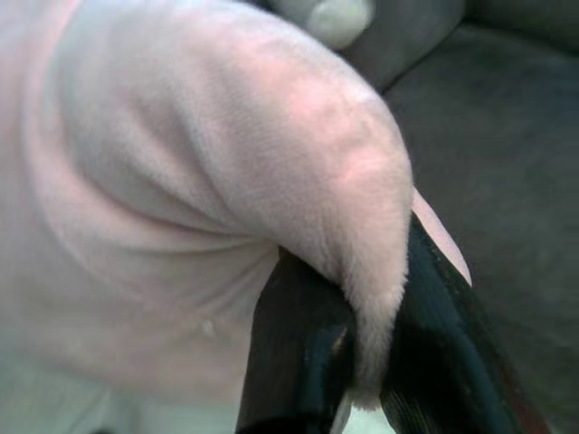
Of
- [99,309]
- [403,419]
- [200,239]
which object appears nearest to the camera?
[403,419]

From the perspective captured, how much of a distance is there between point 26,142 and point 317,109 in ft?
0.279

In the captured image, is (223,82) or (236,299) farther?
(236,299)

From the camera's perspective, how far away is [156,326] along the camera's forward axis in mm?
116

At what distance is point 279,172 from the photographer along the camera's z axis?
0.059 metres

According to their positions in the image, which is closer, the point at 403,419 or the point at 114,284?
the point at 403,419

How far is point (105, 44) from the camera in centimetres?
8.5

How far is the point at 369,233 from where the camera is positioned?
0.183ft

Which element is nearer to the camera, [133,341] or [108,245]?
[108,245]

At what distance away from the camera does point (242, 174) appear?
6.2 cm

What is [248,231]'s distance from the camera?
0.223 feet

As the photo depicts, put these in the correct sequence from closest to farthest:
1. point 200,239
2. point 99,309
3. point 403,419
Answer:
point 403,419, point 200,239, point 99,309

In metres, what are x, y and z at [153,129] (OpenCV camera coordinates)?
(-0.027, -0.015, 0.071)

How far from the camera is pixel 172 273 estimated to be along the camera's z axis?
98 mm

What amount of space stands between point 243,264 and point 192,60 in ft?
0.167

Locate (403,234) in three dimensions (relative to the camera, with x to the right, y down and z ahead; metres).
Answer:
(0.018, 0.004, 0.058)

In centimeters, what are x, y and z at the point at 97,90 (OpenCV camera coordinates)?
(-4.3, -2.6, 8.2)

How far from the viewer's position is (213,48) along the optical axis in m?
0.067

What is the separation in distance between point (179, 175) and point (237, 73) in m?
0.022

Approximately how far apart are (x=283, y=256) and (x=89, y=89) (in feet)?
0.197

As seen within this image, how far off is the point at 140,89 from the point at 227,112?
0.076 ft

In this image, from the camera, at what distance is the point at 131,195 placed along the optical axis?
8.3 cm
